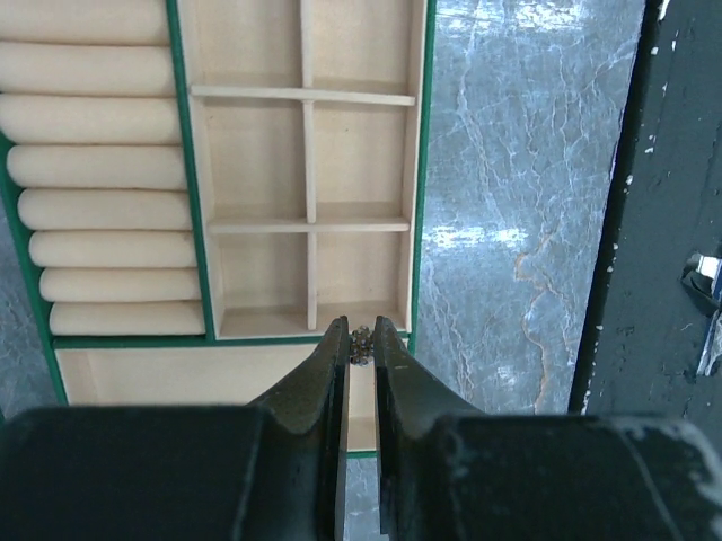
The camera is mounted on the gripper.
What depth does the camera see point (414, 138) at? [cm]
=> 16.7
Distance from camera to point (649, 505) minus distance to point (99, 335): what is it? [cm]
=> -15.5
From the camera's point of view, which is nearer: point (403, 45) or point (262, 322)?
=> point (403, 45)
